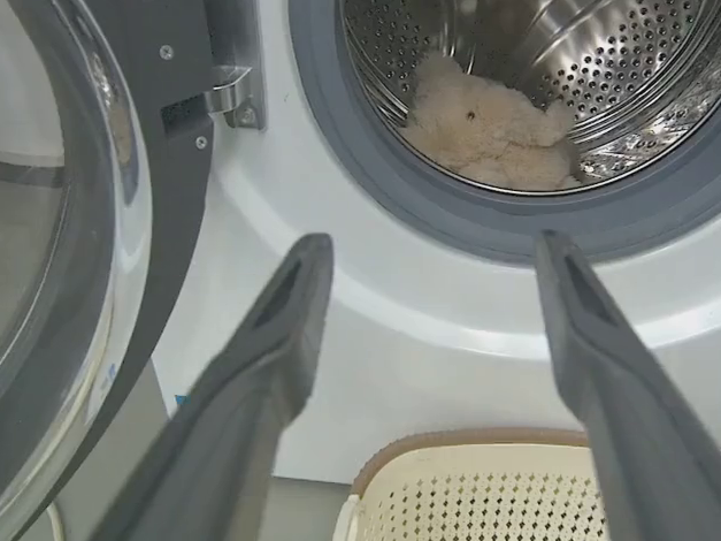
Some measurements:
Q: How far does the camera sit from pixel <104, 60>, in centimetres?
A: 19.0 cm
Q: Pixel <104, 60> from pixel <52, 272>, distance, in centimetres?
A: 13.6 cm
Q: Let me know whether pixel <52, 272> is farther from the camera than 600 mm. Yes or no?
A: no
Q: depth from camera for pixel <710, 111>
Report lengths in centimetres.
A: 37.9 cm
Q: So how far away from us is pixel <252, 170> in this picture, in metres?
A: 0.414 m
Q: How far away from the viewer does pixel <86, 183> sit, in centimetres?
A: 24.7 cm
